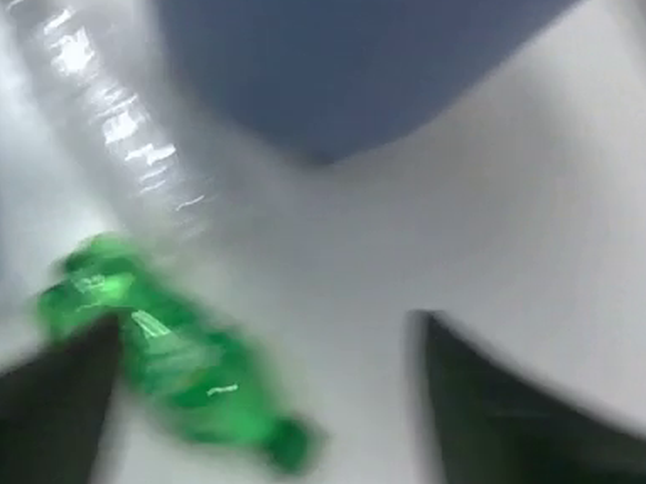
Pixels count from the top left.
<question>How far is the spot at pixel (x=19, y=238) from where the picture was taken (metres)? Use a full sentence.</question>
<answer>The estimated depth of the spot at pixel (x=19, y=238) from the camera is 0.357 m.</answer>
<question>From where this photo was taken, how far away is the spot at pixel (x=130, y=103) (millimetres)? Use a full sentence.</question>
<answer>Measured from the camera, the spot at pixel (x=130, y=103) is 387 mm away.</answer>
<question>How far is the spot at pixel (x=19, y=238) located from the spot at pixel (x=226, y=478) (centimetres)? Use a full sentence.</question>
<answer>The actual distance between the spot at pixel (x=19, y=238) and the spot at pixel (x=226, y=478) is close to 17.3 cm.</answer>
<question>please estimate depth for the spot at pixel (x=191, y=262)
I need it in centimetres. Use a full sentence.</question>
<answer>The camera is separated from the spot at pixel (x=191, y=262) by 37.6 cm.</answer>
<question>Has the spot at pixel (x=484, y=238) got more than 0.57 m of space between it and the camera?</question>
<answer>Nope.</answer>
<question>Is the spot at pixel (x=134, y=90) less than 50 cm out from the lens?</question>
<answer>Yep.</answer>
